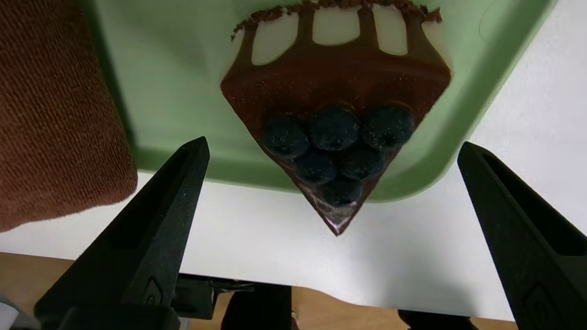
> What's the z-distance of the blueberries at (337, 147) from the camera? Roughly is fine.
Roughly 101 mm.
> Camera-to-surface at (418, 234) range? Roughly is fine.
Roughly 217 mm.
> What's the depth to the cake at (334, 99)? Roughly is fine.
Roughly 97 mm.
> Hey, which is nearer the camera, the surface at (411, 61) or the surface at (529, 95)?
The surface at (411, 61).
